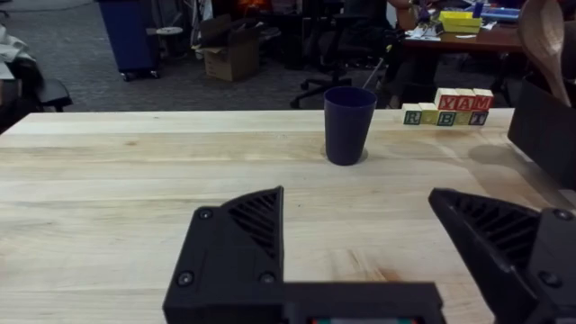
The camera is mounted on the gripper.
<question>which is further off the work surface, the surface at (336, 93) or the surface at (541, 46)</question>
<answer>The surface at (541, 46).</answer>
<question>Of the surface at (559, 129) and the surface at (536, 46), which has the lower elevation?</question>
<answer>The surface at (559, 129).</answer>
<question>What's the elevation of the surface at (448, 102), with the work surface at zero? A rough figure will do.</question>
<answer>4 cm.</answer>
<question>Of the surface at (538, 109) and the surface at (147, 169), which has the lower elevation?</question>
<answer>The surface at (147, 169).</answer>
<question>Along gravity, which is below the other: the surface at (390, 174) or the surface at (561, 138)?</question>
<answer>The surface at (390, 174).</answer>
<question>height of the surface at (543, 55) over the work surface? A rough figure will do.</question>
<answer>18 cm.</answer>
